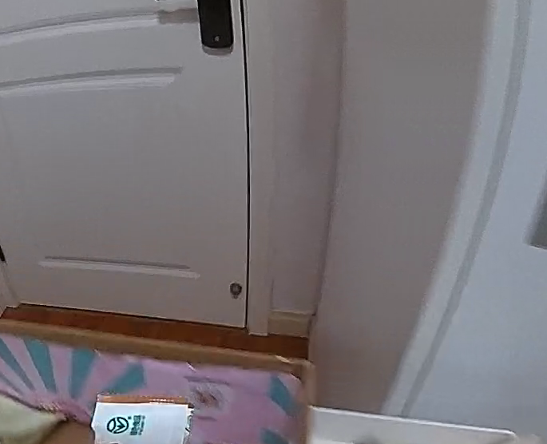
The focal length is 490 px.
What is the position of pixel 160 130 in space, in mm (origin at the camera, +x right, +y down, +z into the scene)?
(-250, -217, 1109)

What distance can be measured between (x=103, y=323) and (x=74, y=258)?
0.769 feet

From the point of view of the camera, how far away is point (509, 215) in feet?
0.868

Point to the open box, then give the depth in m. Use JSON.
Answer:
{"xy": [97, 338], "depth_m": 0.273}

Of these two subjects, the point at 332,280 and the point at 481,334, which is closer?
the point at 481,334

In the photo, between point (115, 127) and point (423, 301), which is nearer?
point (423, 301)

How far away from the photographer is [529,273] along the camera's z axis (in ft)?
0.932

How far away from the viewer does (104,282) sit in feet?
4.551

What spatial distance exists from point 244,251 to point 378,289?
832mm

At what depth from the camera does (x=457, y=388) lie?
345 mm

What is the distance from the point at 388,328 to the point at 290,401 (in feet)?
0.509

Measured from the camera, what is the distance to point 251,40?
0.983 metres

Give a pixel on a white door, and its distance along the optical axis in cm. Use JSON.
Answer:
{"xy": [112, 81], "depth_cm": 104.2}

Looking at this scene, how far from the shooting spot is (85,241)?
1.303 m

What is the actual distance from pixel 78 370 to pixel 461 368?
271mm

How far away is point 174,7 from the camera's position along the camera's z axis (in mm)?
949

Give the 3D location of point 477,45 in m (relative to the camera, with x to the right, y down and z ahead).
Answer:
(0.109, -0.095, 0.228)

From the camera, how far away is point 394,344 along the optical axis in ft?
1.225

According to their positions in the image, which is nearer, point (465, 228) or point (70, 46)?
point (465, 228)
